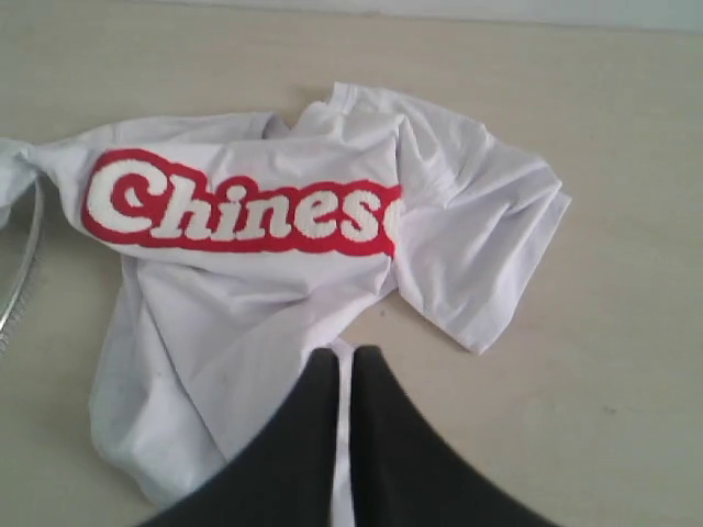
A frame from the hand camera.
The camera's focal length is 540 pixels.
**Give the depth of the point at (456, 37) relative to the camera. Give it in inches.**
approximately 23.2 inches

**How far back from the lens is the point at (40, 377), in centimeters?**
approximately 45.7 centimeters

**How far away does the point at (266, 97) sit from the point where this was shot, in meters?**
approximately 0.585 meters

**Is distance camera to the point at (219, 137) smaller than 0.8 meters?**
yes

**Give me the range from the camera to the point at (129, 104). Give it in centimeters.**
approximately 60.7 centimeters

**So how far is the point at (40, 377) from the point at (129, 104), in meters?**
approximately 0.306 meters

